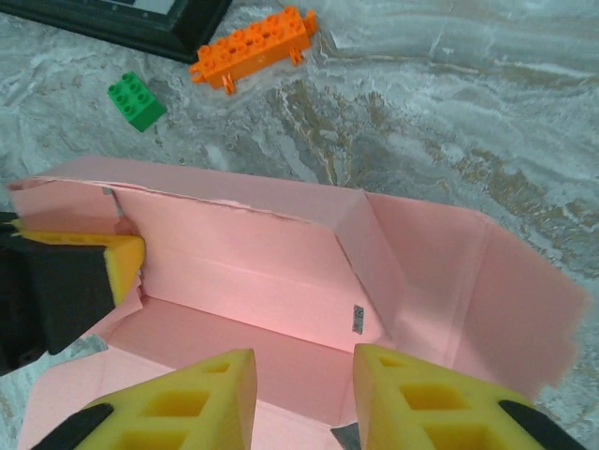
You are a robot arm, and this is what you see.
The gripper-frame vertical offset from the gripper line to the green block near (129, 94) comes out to 0.039 m up.
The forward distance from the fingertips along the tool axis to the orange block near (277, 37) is 0.274 m.
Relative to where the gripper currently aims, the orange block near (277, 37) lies 0.020 m left and 0.084 m up.
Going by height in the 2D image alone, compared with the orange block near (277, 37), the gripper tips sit lower.
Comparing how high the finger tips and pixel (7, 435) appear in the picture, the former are higher.
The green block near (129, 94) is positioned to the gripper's left.
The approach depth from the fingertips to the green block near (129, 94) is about 0.282 m.
